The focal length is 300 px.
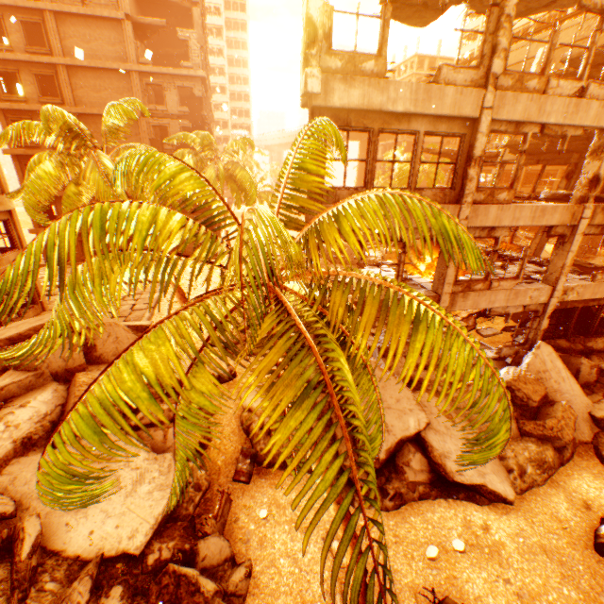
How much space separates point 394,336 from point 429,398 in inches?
31.8

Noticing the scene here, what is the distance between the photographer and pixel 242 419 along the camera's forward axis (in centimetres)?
1041

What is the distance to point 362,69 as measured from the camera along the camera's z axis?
7449 mm

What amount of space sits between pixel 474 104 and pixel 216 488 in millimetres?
12971

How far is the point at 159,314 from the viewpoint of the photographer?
58.6 ft

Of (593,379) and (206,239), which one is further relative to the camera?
(593,379)

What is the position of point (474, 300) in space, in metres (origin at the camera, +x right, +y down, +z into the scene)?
(6.27, -0.05, 11.00)

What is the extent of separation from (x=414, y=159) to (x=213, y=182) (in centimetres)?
1455

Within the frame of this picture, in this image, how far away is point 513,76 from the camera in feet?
27.4

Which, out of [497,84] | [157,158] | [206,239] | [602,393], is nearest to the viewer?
[206,239]

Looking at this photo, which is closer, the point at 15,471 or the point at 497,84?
the point at 15,471

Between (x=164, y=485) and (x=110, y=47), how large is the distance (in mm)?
30591

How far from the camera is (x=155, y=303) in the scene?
61.4 ft

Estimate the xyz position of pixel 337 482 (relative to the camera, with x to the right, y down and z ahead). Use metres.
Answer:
(0.26, 1.33, 2.22)

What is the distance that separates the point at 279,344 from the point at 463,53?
69909mm

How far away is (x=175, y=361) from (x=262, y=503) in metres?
7.48

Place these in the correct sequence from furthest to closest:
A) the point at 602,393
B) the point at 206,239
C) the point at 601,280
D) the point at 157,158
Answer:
the point at 601,280 → the point at 602,393 → the point at 157,158 → the point at 206,239

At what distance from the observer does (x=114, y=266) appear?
381 centimetres

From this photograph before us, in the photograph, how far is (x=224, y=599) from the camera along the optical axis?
641cm

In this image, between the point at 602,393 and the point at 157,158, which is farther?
the point at 602,393

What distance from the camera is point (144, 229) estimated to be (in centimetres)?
300

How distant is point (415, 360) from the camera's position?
341 centimetres

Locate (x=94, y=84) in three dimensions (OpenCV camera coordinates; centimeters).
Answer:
(-1622, -1703, 2364)
